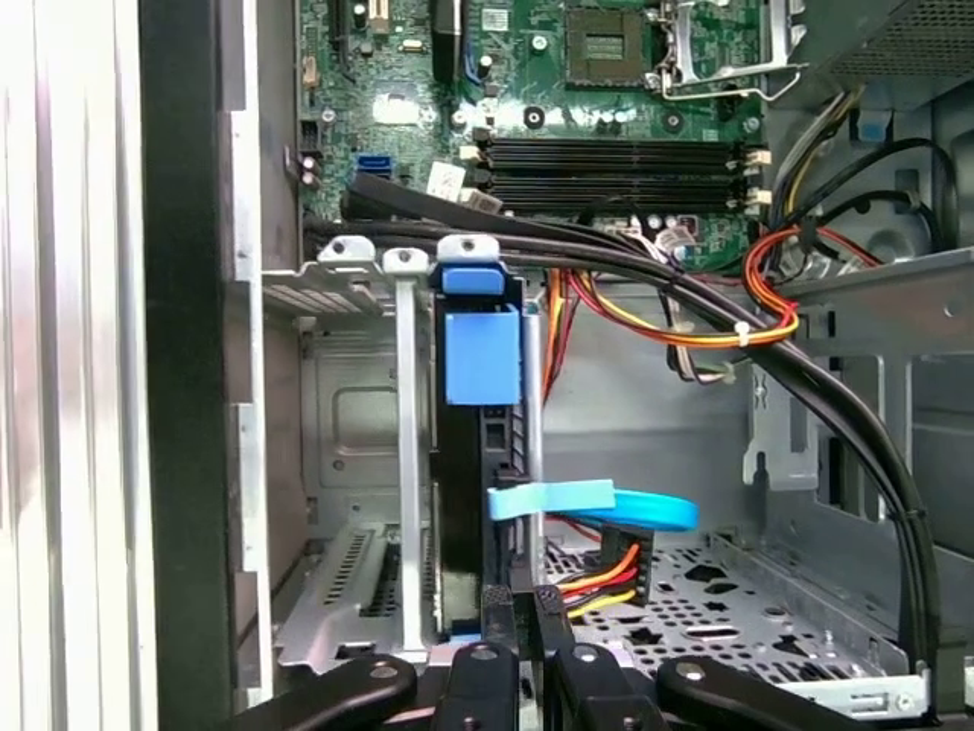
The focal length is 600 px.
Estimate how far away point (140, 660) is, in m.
0.322
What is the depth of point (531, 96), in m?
0.314
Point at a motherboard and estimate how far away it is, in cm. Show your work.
Location: (519, 105)
Opposite edges: (299, 103), (759, 143)
Span in the image = sqrt((759 - 299)^2 + (143 - 103)^2) = 462 px
Physical span: about 24.2 cm
Depth = focal length * physical span / span in the image = 600 * 24.2 / 462 = 31.4 cm
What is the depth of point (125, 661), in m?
0.319
